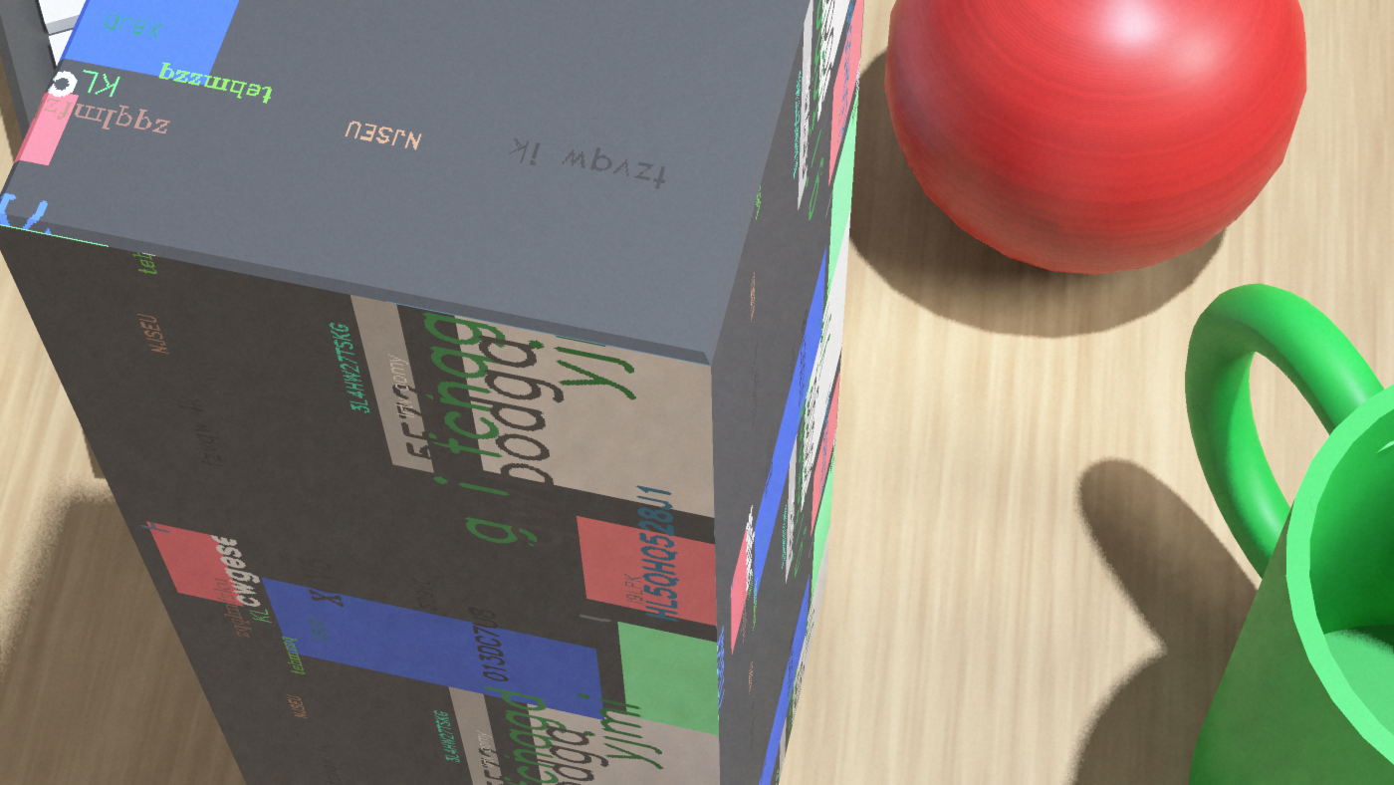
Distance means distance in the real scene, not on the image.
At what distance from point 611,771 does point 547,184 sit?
0.106 meters

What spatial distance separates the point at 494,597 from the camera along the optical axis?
0.279 meters

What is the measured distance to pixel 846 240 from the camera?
0.338 metres

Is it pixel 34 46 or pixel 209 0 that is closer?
pixel 209 0

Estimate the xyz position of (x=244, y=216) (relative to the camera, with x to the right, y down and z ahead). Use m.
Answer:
(-0.040, -0.016, 0.232)

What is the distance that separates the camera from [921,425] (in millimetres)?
446

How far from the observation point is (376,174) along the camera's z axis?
0.234 metres

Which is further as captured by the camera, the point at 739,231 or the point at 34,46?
the point at 34,46

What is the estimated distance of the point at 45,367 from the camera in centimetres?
45.4

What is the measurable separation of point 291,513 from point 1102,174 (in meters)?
0.184

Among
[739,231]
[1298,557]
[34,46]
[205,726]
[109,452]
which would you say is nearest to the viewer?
[739,231]

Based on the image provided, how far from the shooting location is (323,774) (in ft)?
1.126

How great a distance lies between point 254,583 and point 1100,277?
0.693 ft

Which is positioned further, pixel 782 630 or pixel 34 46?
pixel 34 46

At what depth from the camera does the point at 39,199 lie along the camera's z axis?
0.233 m

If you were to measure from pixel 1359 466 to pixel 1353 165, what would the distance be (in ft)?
0.408

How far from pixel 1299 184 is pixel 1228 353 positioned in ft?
0.300

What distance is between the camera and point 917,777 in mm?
414

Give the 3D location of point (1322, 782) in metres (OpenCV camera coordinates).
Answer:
(0.083, 0.051, 0.343)

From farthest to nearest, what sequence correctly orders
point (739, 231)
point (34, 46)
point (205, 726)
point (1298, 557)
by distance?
point (34, 46)
point (205, 726)
point (1298, 557)
point (739, 231)

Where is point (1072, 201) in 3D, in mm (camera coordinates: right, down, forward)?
(60, -31, 418)

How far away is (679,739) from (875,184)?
0.188 m

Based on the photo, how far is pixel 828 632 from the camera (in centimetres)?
42.7
